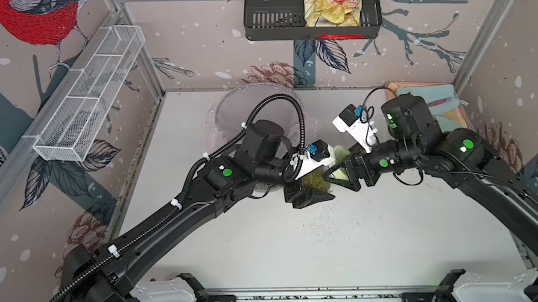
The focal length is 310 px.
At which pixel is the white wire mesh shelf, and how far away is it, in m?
(116, 50), 0.929 m
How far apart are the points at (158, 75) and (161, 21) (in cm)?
26.1
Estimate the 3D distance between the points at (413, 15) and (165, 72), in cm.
94.1
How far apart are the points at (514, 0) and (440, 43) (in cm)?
24.7
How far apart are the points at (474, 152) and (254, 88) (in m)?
0.584
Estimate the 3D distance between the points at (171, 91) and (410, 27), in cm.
95.4
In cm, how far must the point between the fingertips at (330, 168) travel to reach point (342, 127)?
10.6
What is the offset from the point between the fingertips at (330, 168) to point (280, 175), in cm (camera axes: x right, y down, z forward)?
-10.4, 0.6, -4.9
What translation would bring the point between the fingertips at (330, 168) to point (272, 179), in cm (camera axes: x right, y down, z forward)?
-11.9, 1.3, -5.3
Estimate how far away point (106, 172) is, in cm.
94.8
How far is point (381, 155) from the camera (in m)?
0.565
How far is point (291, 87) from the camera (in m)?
1.290
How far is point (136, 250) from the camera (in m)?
0.425
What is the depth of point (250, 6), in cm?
95.6
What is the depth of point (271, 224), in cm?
89.2
